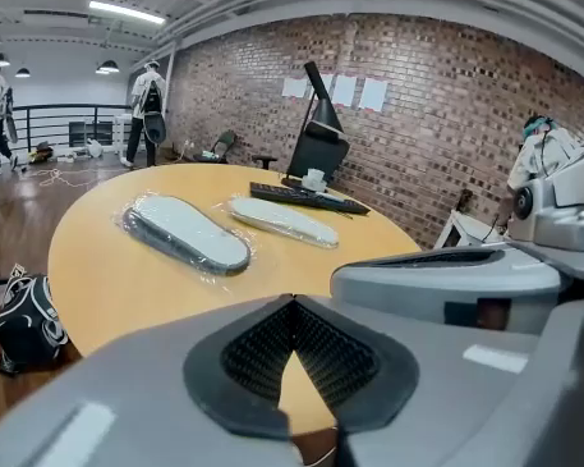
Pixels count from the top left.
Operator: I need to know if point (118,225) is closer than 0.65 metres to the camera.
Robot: yes
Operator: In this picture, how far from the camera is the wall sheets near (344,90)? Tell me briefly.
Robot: From the viewpoint of this photo, the wall sheets near (344,90) is 1.53 metres away.
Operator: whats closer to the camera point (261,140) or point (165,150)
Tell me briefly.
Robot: Checking point (261,140) against point (165,150), the one with less depth is point (261,140).
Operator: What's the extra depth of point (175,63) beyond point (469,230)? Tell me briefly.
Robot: Point (175,63) sits deeper in the scene than point (469,230), by 1.89 metres.
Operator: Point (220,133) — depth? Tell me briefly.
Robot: Looking through the camera, point (220,133) is about 2.62 metres away.
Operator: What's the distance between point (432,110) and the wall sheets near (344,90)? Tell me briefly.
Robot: The direct distance between point (432,110) and the wall sheets near (344,90) works out to 0.85 metres.
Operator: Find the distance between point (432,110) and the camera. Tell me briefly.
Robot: In this image, the depth of point (432,110) is roughly 1.20 metres.
